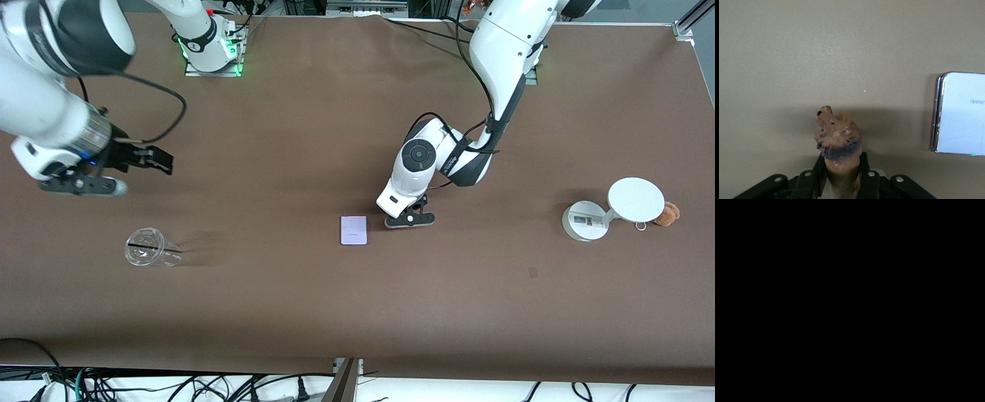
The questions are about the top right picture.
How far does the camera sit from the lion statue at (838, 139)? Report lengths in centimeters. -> 10.9 centimeters
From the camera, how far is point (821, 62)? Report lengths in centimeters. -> 16.9 centimeters
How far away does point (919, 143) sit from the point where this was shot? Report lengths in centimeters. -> 17.9 centimeters
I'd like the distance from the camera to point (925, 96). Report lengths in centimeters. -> 17.4 centimeters
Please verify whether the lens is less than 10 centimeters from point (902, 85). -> no
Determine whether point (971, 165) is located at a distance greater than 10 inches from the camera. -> no
